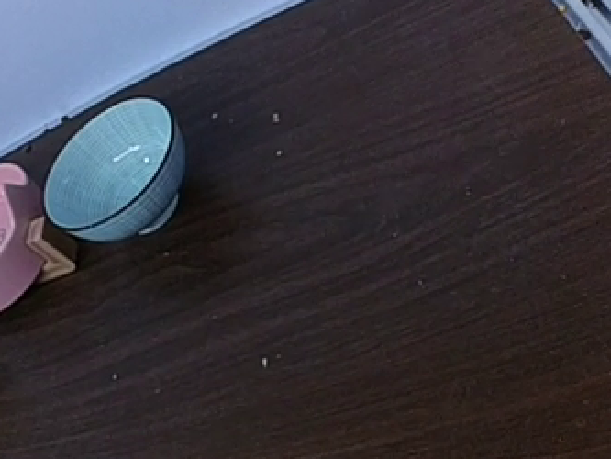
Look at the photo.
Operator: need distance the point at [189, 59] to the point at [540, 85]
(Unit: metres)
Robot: about 0.314 m
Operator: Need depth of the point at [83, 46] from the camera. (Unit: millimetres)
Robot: about 550 mm
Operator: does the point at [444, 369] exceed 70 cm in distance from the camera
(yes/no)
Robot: no
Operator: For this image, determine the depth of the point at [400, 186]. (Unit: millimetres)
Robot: about 367 mm
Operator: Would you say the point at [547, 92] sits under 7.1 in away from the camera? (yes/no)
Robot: no
